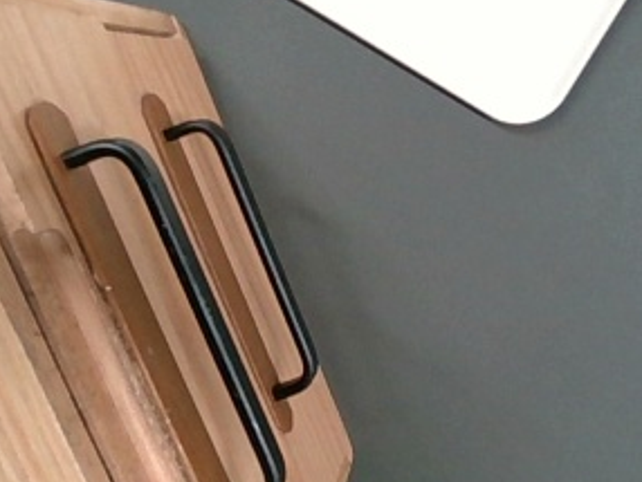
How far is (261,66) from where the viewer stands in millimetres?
607

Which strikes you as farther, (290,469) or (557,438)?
(557,438)

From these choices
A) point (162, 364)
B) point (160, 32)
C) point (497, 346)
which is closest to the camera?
point (162, 364)

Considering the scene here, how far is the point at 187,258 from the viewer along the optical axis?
13.65 inches

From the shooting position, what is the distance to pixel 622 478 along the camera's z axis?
2.016 feet

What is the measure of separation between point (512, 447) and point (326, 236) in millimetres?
208

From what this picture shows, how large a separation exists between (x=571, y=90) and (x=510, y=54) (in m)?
0.05

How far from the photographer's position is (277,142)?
61.5 cm

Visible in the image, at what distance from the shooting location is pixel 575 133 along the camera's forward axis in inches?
22.67

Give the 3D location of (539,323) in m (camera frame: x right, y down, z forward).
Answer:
(0.156, 0.059, 0.605)

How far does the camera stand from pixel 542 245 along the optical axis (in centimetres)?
59.4

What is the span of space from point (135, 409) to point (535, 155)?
350 mm

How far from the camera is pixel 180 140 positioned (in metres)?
0.51

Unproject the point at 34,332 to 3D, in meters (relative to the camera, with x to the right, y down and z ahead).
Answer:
(-0.099, 0.033, 0.308)

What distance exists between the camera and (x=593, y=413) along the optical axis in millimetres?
609

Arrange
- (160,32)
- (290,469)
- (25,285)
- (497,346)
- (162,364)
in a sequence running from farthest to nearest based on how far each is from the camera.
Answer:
(497,346), (160,32), (290,469), (162,364), (25,285)

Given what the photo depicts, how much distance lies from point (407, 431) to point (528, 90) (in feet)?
0.86

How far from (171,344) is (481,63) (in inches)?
11.94

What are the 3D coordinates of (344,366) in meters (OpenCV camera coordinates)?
(0.018, 0.094, 0.638)

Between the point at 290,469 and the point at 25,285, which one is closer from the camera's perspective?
the point at 25,285

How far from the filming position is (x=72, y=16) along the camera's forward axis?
42.1cm

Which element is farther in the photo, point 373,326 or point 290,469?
point 373,326

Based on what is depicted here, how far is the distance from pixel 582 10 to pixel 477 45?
7.1 centimetres
